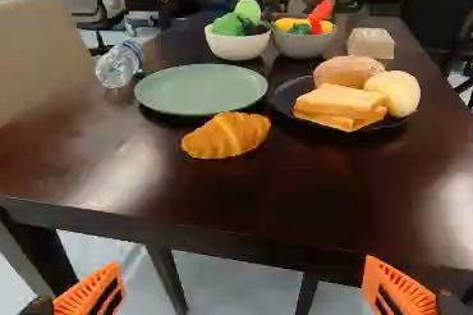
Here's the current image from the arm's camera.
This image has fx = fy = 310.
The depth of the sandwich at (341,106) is 45.0cm.
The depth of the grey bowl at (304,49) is 73.5cm.
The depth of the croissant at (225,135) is 42.1cm.
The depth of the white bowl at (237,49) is 72.4cm.
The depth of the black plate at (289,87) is 60.6cm.
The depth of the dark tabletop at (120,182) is 39.2cm.
